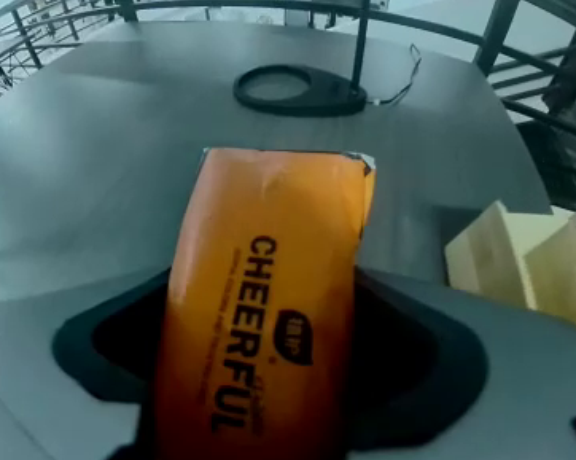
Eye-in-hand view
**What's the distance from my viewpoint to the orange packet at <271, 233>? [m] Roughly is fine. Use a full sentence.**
Seen from the camera, the orange packet at <271, 233> lies at a depth of 0.11 metres.

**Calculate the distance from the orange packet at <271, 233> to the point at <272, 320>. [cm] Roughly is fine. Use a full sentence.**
The distance of the orange packet at <271, 233> from the point at <272, 320> is about 4 centimetres.

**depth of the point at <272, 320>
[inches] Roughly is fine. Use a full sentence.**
The camera is separated from the point at <272, 320> by 4 inches.

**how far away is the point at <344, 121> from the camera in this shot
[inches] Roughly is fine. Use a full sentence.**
The point at <344, 121> appears at a camera distance of 12 inches.

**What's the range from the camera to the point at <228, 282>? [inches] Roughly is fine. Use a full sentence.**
The camera sees the point at <228, 282> at a depth of 4 inches.

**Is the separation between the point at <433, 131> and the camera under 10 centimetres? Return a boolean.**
false

